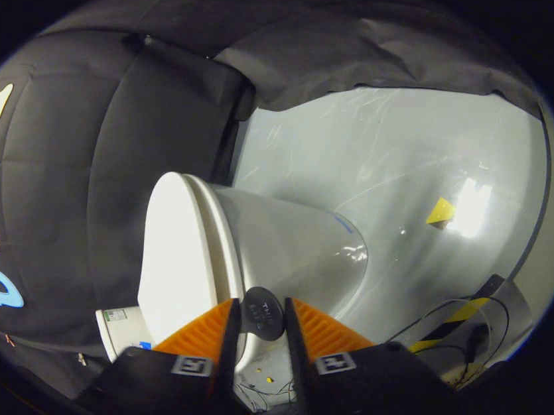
**Question:** the depth at the pale grey floor at column 402, row 162 in centimeters?
**Answer:** approx. 46.5 cm

**Question:** Has the small yellow triangle at column 440, row 211 got more than 20 cm of space between it and the camera?
**Answer:** yep

**Question:** please estimate depth for the white box at column 123, row 331
Give it in centimeters.
**Answer:** approx. 35.1 cm

**Question:** ok so the point at column 145, row 115 and the point at column 125, row 321, which one is further away from the camera in this shot
**Answer:** the point at column 145, row 115

**Question:** How far away from the viewer does the point at column 414, row 106 sit in centimeters?
**Answer:** approx. 42.6 cm

**Question:** From this vantage point, how far off is the point at column 116, row 219 in centimeters?
**Answer:** approx. 59.4 cm

**Question:** Depth to the point at column 223, row 77, please. Give it in centimeters.
**Answer:** approx. 61.9 cm

**Question:** Tell me the distance from the viewpoint to the point at column 210, row 235. Give it in centimeters.
**Answer:** approx. 20.1 cm

